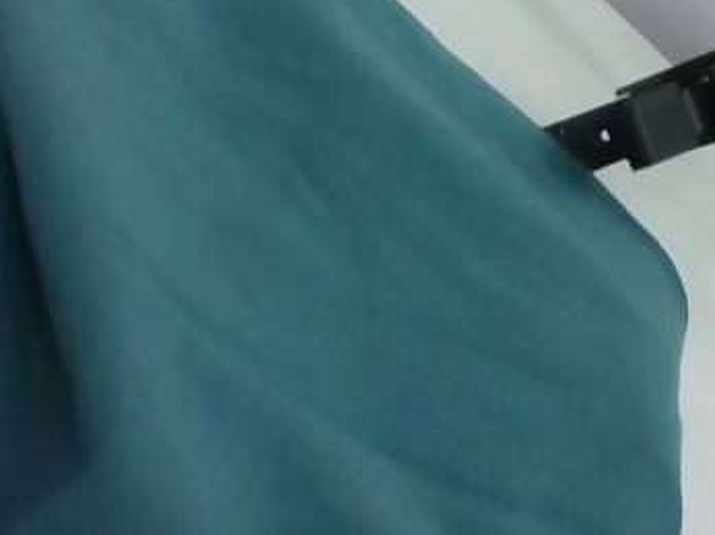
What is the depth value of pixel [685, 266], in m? About 0.520 m from the camera.
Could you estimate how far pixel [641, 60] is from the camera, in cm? It's roughly 68.3 cm from the lens.
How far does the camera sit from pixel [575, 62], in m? 0.604 m, roughly.
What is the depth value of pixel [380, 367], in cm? I'd say 30.6 cm.
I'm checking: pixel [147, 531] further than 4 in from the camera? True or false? true
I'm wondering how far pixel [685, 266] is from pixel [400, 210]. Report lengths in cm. About 21.8 cm apart.
